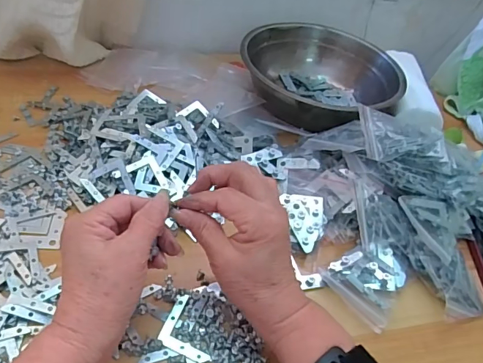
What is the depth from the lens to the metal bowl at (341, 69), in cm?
56.7
